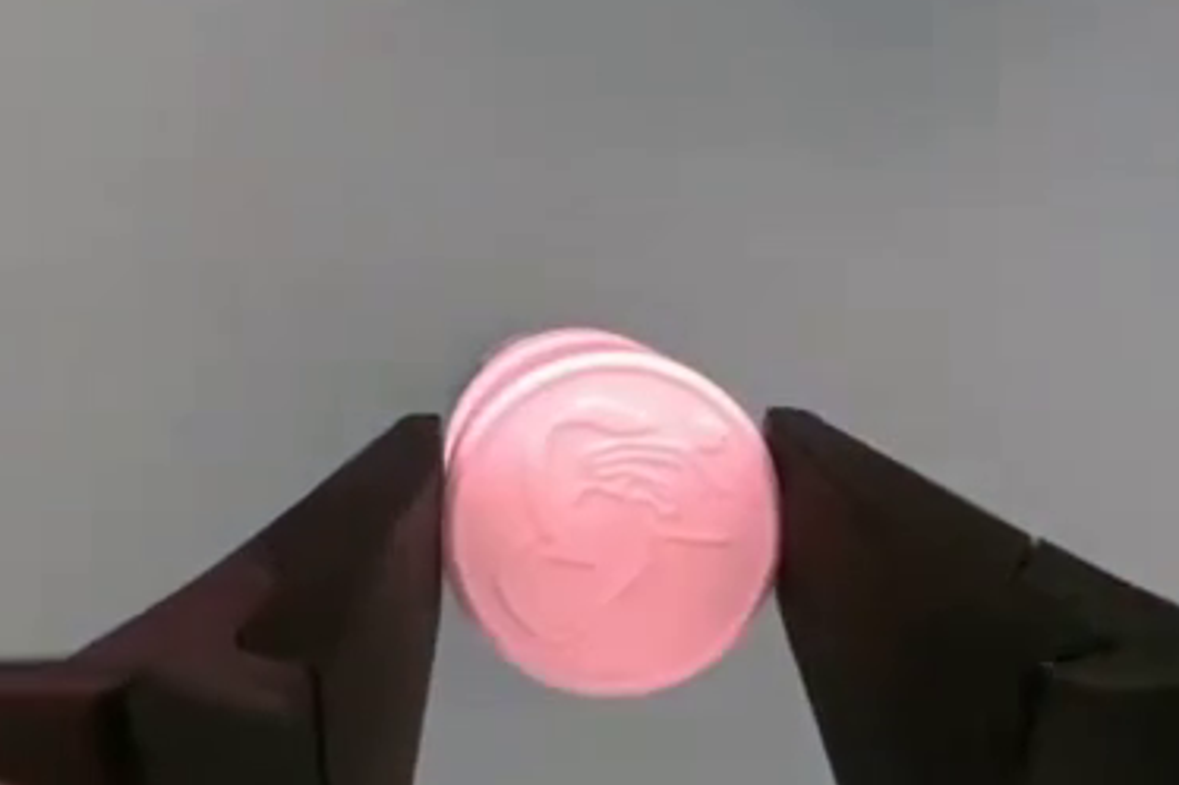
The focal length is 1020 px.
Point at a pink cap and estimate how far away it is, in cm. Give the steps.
Pixel: (609, 505)
Endpoints: (613, 335), (613, 698)
Apparent span = 698 - 335 = 363 px
True span ~ 3.5 cm
Depth = focal length * true span / apparent span = 1020 * 3.5 / 363 = 9.8 cm
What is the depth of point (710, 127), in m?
0.180
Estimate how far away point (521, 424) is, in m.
0.100
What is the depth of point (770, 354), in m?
0.176
